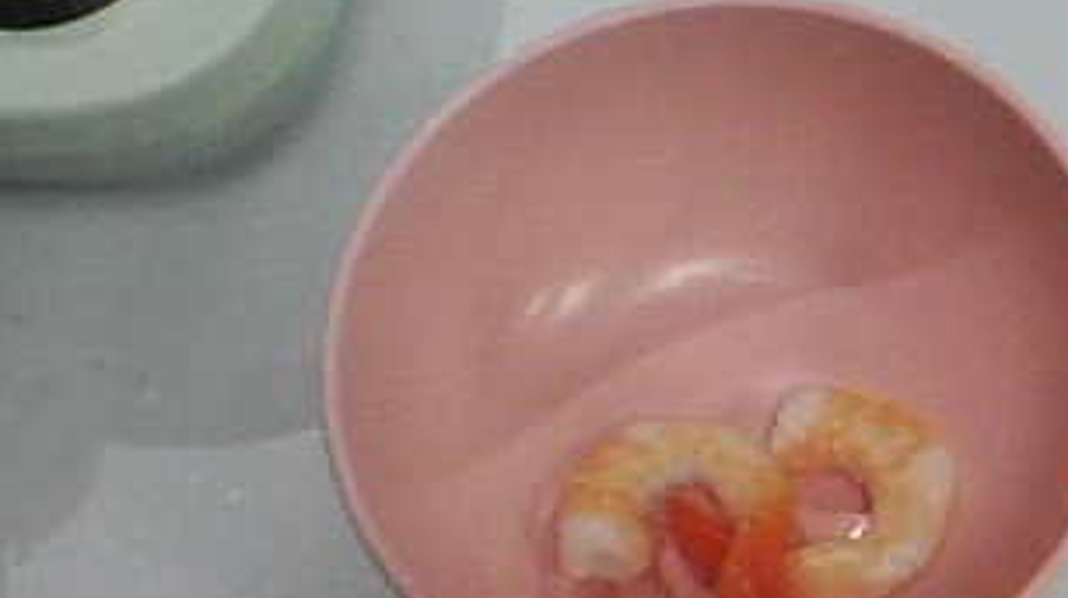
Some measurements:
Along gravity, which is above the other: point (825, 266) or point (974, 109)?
Point (974, 109) is higher.
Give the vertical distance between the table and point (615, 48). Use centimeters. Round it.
It's 6 cm up.
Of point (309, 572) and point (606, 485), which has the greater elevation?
It's point (606, 485).
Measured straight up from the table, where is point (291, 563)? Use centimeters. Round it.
Its height is 0 cm.
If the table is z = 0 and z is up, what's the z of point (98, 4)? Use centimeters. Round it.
It's 6 cm up.
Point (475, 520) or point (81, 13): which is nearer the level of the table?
It's point (475, 520).
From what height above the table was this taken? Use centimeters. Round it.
The camera is at 32 cm.
